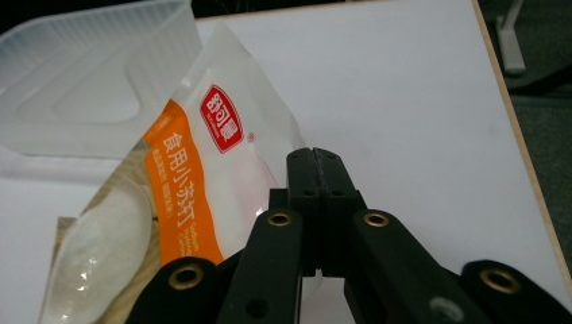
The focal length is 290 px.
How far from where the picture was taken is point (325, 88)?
0.947ft

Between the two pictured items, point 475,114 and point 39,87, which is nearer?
point 475,114

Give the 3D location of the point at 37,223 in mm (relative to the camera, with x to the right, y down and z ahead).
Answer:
(-212, 52, 248)

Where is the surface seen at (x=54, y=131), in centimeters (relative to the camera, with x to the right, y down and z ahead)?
(-20.4, -2.8, 25.7)

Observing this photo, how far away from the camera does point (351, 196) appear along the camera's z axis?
0.080 meters

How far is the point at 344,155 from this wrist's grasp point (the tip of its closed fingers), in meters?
0.121

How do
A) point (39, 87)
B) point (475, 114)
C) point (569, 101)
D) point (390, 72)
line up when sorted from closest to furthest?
point (475, 114) < point (390, 72) < point (39, 87) < point (569, 101)

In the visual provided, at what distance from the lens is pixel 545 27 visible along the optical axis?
135.5 centimetres

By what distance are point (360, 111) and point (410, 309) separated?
0.737 feet

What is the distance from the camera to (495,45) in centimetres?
133.3

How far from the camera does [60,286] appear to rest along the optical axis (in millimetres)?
194

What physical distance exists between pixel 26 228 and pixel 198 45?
8.86 inches

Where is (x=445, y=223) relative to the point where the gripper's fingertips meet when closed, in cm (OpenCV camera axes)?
(8.8, 2.8, 6.4)

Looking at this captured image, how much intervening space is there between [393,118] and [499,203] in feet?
0.325

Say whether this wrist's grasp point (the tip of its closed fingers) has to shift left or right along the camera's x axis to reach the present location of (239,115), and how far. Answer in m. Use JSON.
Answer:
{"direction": "left", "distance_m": 0.034}

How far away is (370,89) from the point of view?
0.273 meters

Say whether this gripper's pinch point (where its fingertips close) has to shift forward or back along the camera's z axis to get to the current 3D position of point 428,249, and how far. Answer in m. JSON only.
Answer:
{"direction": "forward", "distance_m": 0.056}

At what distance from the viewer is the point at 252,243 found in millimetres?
65

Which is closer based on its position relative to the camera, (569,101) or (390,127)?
(390,127)

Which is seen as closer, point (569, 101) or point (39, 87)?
point (39, 87)

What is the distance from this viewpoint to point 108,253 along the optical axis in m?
0.204

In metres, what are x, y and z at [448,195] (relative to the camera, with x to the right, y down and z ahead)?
(0.106, 0.021, 0.188)

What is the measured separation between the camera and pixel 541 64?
1200 mm

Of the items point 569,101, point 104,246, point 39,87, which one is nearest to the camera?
point 104,246

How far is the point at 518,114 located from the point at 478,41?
0.986m

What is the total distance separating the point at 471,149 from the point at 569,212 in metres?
0.874

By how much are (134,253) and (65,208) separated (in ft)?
0.334
